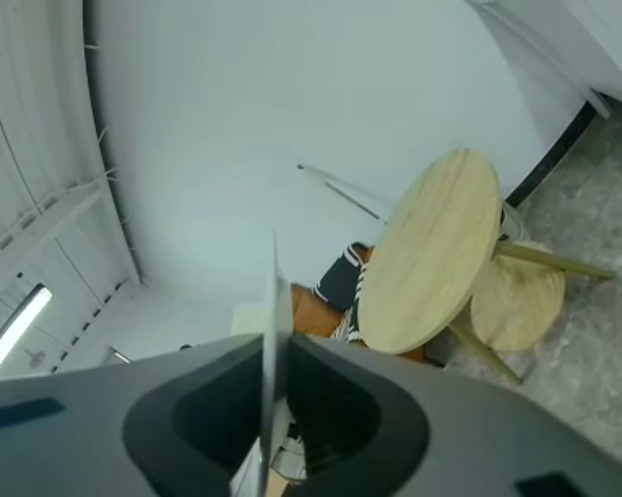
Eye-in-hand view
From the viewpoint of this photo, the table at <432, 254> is 53.0 cm away.
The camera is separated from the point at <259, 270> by 210.9 cm.
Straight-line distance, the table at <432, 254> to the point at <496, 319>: 44.5 cm.
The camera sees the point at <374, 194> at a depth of 125.6 cm.
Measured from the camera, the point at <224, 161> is 134.0 cm away.
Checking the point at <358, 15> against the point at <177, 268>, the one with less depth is the point at <358, 15>.
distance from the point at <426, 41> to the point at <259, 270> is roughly 193.4 cm
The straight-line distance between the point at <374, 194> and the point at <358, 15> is 83.1 cm.
